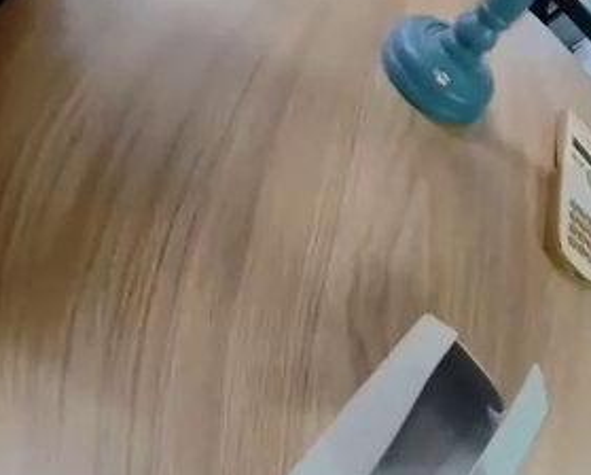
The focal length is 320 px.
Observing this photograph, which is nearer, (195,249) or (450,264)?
(195,249)

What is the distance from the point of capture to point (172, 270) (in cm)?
13.0

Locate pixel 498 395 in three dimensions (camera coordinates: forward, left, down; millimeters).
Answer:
(129, -102, 81)

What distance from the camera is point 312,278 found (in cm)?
14.0

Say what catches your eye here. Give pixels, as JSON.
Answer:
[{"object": "case", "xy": [424, 463]}]

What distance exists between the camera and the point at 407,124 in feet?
0.589

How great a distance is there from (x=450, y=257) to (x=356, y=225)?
0.054m

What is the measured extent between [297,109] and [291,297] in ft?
0.301

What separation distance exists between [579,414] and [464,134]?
22.0 centimetres

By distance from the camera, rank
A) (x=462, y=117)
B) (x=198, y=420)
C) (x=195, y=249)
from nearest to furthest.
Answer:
(x=198, y=420)
(x=195, y=249)
(x=462, y=117)

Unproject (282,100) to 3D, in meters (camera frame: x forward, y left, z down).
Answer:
(0.166, 0.009, -0.066)

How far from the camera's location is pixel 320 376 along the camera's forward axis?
0.126m

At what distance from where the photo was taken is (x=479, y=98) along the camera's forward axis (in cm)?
17.7

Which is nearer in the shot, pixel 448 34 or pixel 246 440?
pixel 246 440

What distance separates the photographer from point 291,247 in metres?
0.142

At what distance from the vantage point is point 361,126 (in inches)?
6.74

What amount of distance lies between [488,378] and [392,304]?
6.7cm

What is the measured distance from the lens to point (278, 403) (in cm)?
12.0
